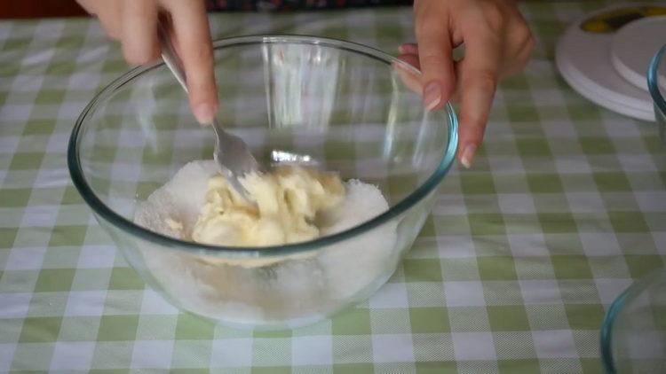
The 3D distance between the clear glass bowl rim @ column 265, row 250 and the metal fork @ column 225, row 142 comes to 16 cm.
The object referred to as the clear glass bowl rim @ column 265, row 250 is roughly 22 cm long.
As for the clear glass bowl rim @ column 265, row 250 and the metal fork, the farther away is the metal fork.
